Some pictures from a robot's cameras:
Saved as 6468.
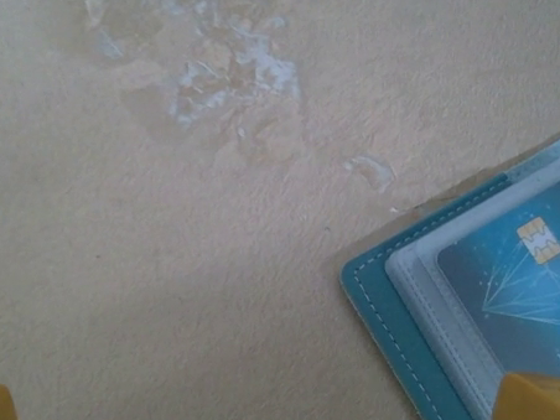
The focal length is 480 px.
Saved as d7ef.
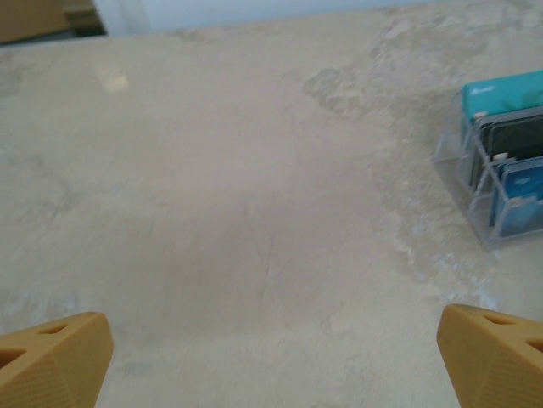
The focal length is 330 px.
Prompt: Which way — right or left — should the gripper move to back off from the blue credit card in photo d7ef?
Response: left

